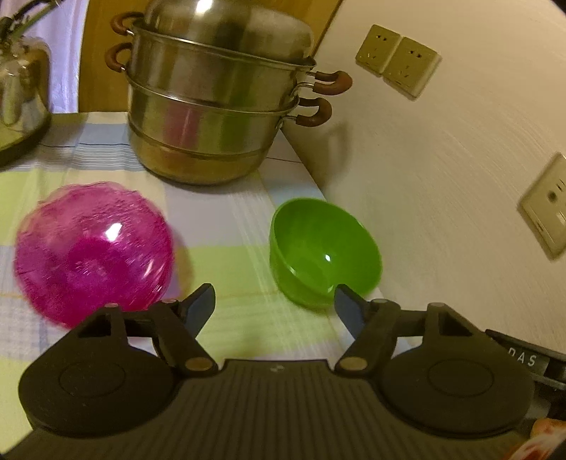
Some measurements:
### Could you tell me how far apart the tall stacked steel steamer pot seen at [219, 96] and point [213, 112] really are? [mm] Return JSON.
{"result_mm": 23}

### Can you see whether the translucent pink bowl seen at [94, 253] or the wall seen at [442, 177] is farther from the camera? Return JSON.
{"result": "wall"}

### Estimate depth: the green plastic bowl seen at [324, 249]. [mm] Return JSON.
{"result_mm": 373}

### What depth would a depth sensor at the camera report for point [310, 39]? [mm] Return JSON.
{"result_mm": 295}

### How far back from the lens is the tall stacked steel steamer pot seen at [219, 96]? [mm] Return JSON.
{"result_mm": 285}

